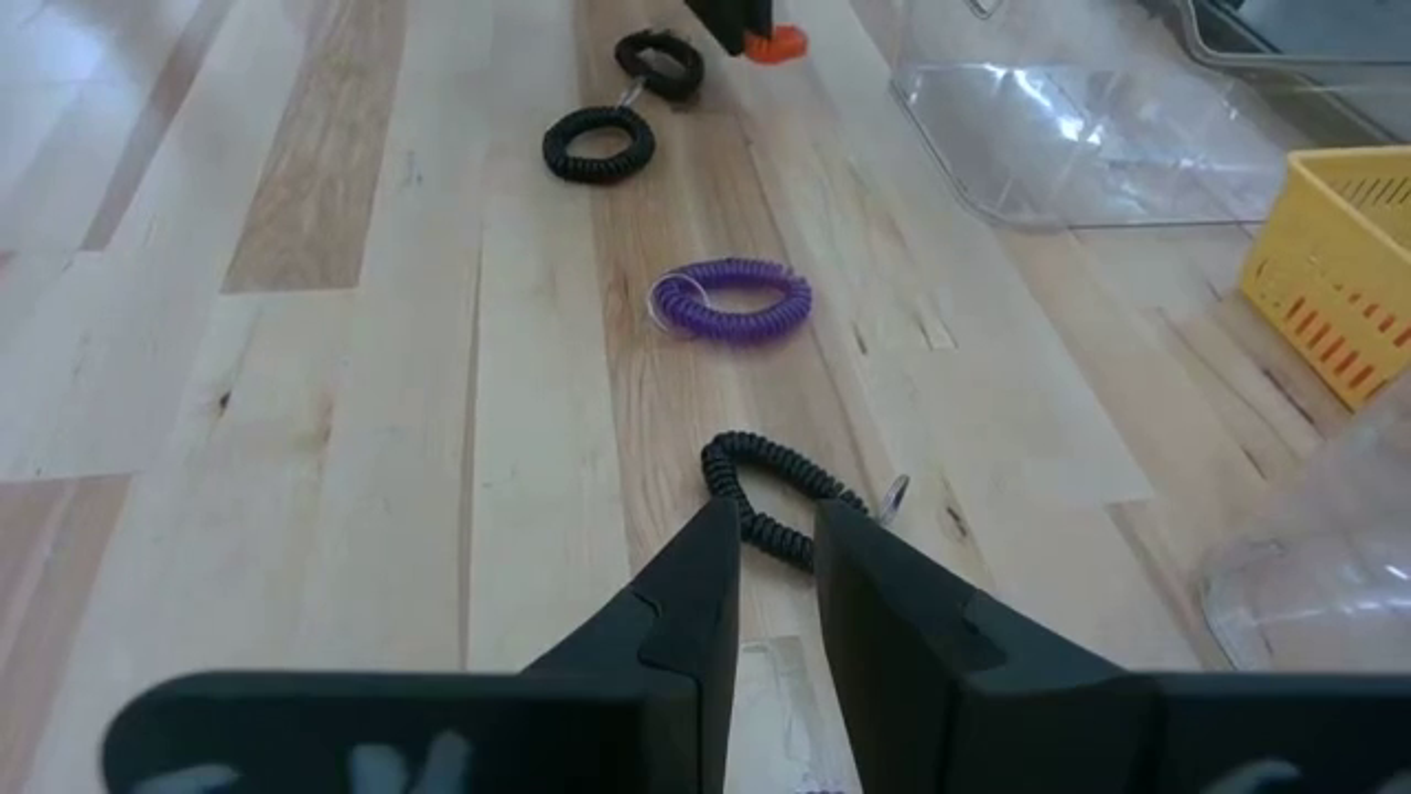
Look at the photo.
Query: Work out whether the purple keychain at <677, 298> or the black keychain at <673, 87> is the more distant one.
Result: The black keychain is more distant.
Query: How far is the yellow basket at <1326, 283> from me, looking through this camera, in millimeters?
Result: 264 millimeters.
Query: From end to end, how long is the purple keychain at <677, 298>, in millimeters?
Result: 59 millimeters or so.
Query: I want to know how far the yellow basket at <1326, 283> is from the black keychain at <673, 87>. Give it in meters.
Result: Straight line: 0.285 meters.
